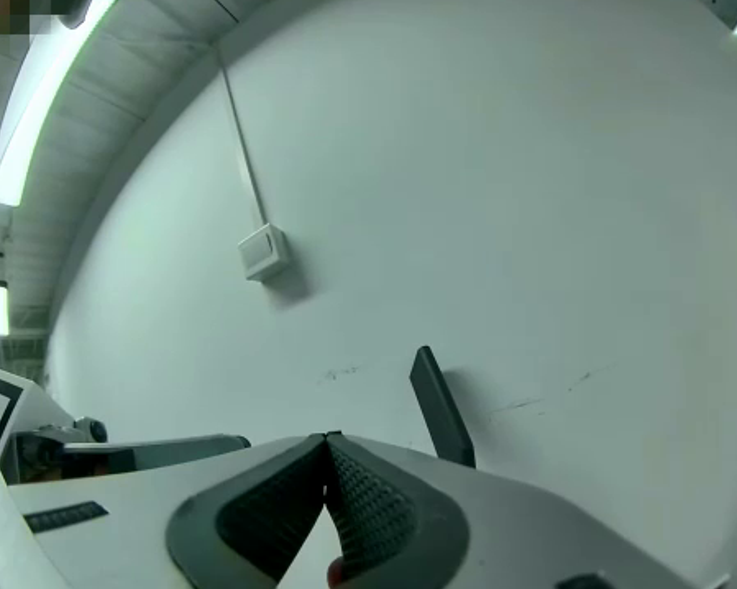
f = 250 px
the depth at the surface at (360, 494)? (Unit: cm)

7.3

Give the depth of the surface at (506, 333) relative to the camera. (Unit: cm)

36.0

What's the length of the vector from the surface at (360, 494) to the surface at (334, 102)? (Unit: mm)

670

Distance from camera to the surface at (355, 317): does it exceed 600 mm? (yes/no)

no

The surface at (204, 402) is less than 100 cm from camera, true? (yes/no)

yes

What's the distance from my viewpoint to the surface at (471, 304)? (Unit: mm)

379

